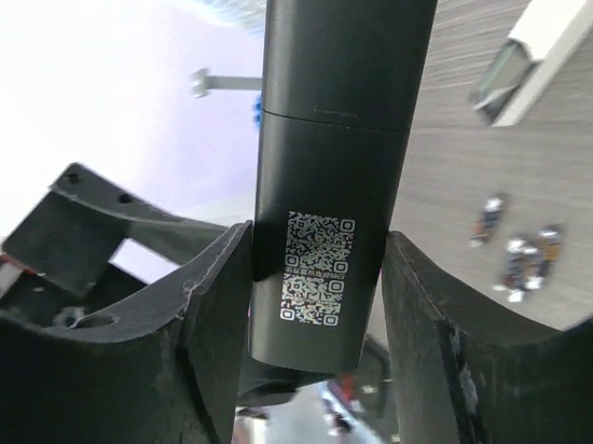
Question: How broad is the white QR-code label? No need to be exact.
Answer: 2cm

